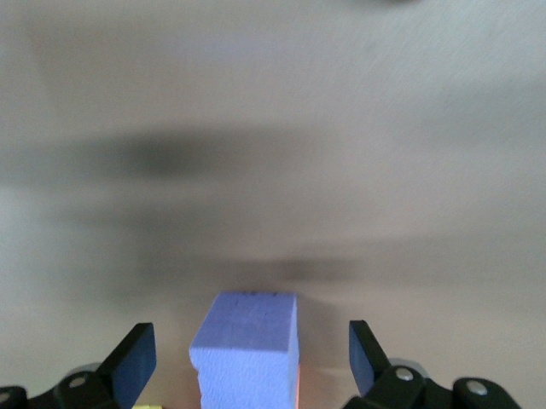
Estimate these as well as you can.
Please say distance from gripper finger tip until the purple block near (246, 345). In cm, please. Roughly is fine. 3 cm in a straight line.
